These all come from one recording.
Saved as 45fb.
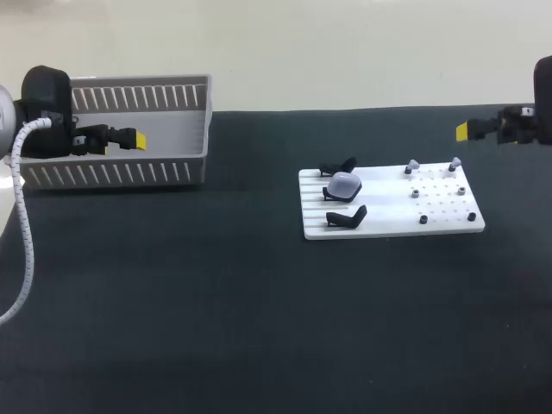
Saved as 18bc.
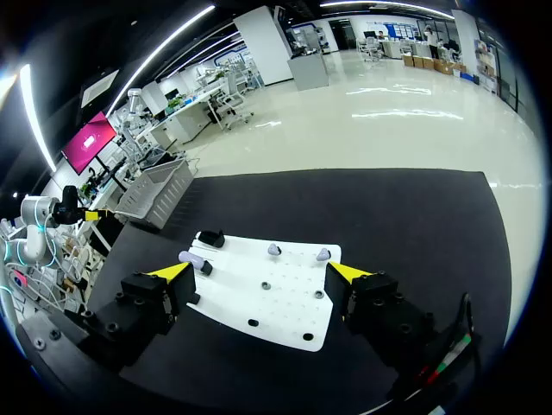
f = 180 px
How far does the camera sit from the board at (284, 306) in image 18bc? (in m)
0.2 metres.
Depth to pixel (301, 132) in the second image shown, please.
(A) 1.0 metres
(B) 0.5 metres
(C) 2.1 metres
C
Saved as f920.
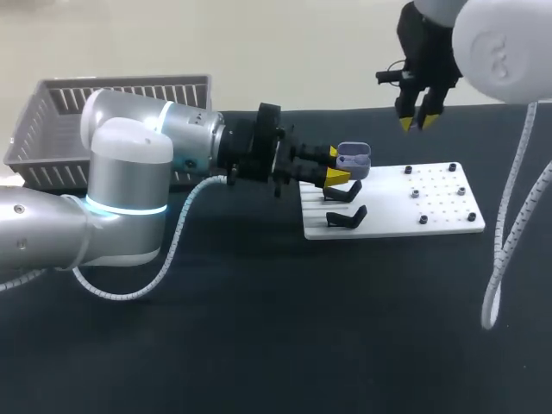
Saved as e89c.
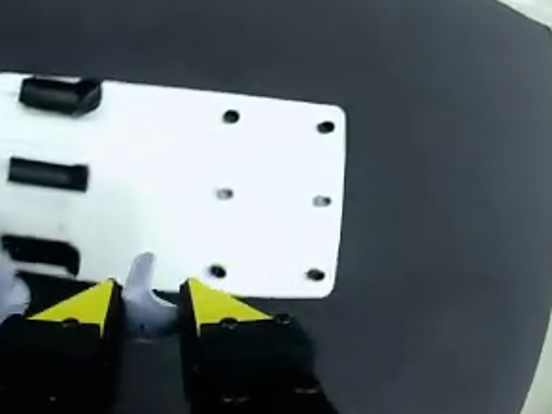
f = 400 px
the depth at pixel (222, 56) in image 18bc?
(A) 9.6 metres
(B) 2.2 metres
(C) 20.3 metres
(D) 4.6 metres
D
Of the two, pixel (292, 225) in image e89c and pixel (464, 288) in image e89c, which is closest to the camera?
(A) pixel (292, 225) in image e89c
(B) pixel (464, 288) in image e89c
A
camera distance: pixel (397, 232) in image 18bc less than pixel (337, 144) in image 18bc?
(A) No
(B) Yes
B
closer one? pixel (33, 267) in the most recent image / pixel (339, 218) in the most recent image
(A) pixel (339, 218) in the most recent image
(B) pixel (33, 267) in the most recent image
B
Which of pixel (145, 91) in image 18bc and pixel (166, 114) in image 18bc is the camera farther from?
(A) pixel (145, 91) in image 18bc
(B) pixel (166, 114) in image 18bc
A
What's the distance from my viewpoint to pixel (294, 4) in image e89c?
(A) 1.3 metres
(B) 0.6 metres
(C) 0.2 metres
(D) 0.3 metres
D
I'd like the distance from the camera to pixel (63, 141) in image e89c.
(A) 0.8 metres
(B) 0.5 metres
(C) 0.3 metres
C
